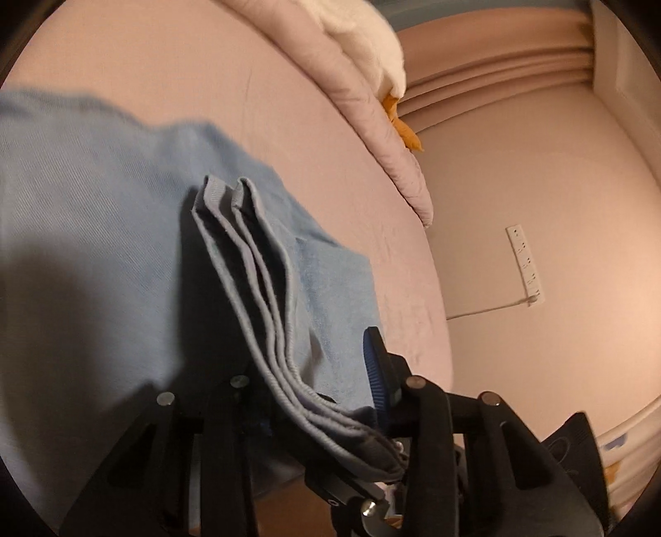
(1) Please compute the straight-line distance between the bed at (x=288, y=103) and the white power strip at (x=524, y=260). Round it.
Solution: They're about 149 cm apart.
(2) Tell me the distance between the surface at (x=464, y=270) and the surface at (x=436, y=183). Round it.
Solution: I get 60 cm.
(3) From this vantage point, how far off is the bed at (x=288, y=103)? Round it.
Solution: It's about 29 cm away.
(4) If I'm looking through this camera, how far away is the white power strip at (x=524, y=260)? Round it.
Solution: I'd say 118 cm.
(5) Could you estimate how far the surface at (x=303, y=143) is from the camera? Round it.
Solution: Depth: 28 cm.
(6) Range to the surface at (x=386, y=91)? Round it.
Solution: Around 62 cm.
(7) If I'm looking through this camera, how far away is the surface at (x=542, y=263)? Round it.
Solution: It's about 112 cm away.
